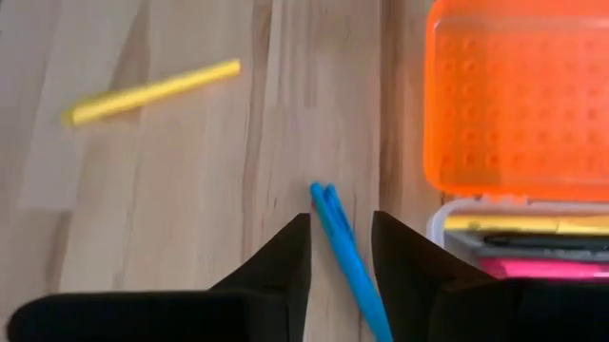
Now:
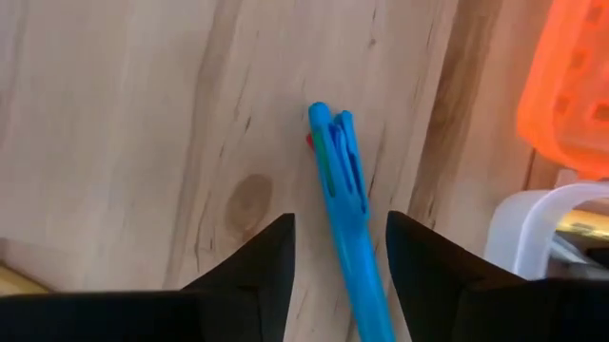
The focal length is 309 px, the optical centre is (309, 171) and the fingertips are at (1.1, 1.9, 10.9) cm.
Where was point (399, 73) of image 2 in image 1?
[356, 158]
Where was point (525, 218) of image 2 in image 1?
[432, 224]
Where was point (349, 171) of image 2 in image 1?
[339, 218]
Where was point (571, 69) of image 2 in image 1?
[446, 139]
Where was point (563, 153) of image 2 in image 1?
[451, 185]
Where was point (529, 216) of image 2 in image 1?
[433, 222]
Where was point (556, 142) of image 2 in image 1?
[445, 179]
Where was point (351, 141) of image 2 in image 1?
[337, 201]
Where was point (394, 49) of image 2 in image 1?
[351, 146]
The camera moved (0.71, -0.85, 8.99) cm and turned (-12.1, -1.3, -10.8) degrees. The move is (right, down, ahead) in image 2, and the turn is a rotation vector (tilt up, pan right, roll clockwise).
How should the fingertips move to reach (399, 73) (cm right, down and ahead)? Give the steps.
Same point in image 1: (356, 158)
Lens distortion: small
With the camera's turn undone = (356, 158) rotated by (12.1, 1.3, 10.8) degrees = (373, 101)
Shift in y = 101 - 73 = 28 px
Pixels from centre = 101 - 171 = -70 px
Depth = (focal length × move down - pixels from centre × move ahead) / shift = (309 × (-0.85) - (-70) × 8.99) / 28 = (-262.65 - (-629.3)) / 28 = 366.65 / 28 = 13.1 cm
Right of the camera = (x - centre x) × depth / focal length = (399 - 309) × 13.1 / 309 = 3.8 cm
Down from the camera = (y - centre y) × depth / focal length = (73 - 171) × 13.1 / 309 = -4.2 cm
From the fingertips = (right, down, depth) - fingertips = (3.8, -4.2, 13.1) - (1.1, 1.9, 10.9) = (2.7, -6.1, 2.2) cm
Would closing now pinch that exact spot? no
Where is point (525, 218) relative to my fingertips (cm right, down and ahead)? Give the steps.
Same point in image 1: (432, 224)
Lens distortion: small
With the camera's turn undone = (432, 224) rotated by (12.1, 1.3, 10.8) degrees = (432, 181)
Shift in x = 432 - 525 = -93 px
Pixels from centre = 432 - 309 = 123 px
Depth = (focal length × move right - pixels from centre × move ahead) / shift = (309 × 0.71 - 123 × 8.99) / (-93) = (219.39 - 1105.77) / (-93) = -886.38 / (-93) = 9.5 cm
Right of the camera = (x - centre x) × depth / focal length = (525 - 309) × 9.5 / 309 = 6.6 cm
Down from the camera = (y - centre y) × depth / focal length = (218 - 171) × 9.5 / 309 = 1.4 cm
From the fingertips = (right, down, depth) - fingertips = (6.6, 1.4, 9.5) - (1.1, 1.9, 10.9) = (5.5, -0.5, -1.4) cm
Would closing now pinch that exact spot? no
